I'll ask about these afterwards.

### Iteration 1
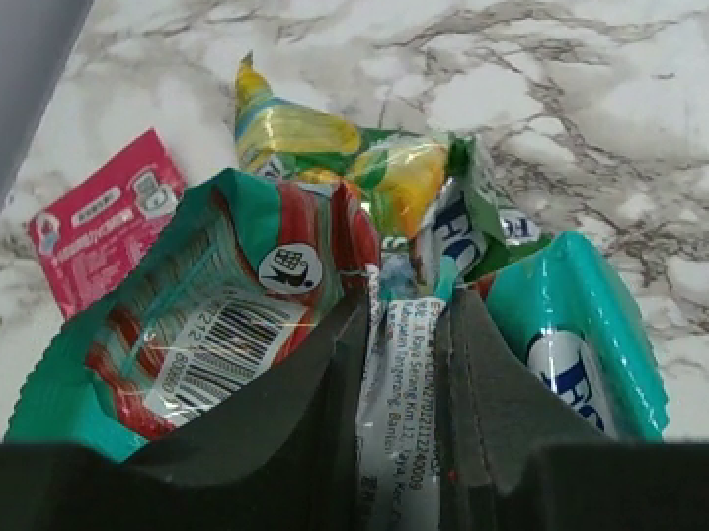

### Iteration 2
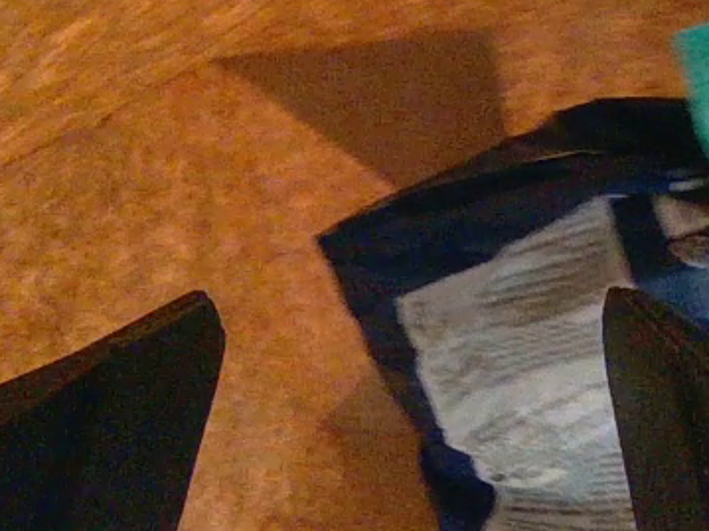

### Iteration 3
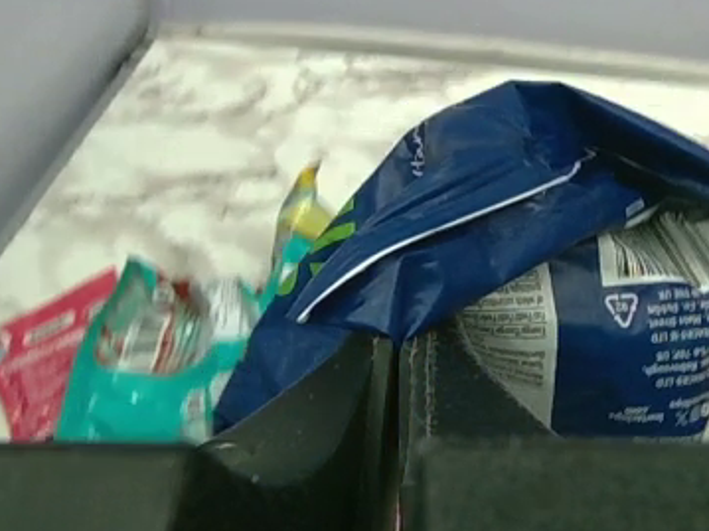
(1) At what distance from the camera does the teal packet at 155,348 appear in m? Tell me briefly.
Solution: Approximately 0.405 meters.
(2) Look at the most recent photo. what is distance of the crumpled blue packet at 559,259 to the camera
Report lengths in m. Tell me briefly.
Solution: I'd estimate 0.139 meters.
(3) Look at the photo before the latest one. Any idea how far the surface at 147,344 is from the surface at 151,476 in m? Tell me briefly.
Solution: approx 0.019 meters
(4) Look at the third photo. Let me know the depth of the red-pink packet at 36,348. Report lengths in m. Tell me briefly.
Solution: 0.484 meters.
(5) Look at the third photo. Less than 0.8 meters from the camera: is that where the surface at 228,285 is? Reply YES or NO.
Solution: YES
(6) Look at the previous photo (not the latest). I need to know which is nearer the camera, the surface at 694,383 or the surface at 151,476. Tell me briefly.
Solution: The nearer one is the surface at 694,383.
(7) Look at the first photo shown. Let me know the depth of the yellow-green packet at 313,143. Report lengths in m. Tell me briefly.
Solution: About 0.301 meters.
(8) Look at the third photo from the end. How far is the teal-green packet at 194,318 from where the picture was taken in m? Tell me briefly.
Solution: About 0.168 meters from the camera.
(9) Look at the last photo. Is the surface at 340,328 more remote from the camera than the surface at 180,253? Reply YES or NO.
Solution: NO
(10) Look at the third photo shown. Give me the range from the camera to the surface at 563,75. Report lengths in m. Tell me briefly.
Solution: I'd estimate 0.654 meters.
